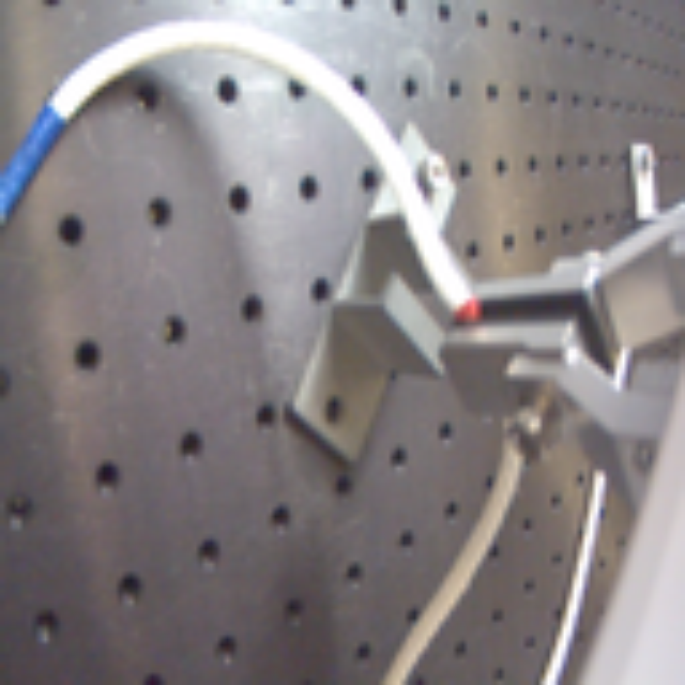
- How far is point <8, 462> from me, looking through this camera?
- 120 mm
- From where this photo was taken, how far away is point <168, 634>?
- 147 mm
- Point <505, 195> is how far from the camera?
- 230 mm
- Compute the norm of the vector from point <50, 238> to point <339, 543>.
- 114 mm
- What depth does the camera see point <24, 634> at?
- 122 mm
- What distance separates point <339, 543> from the camera?
- 182 mm
- Estimate depth: point <50, 238>.
- 125 mm
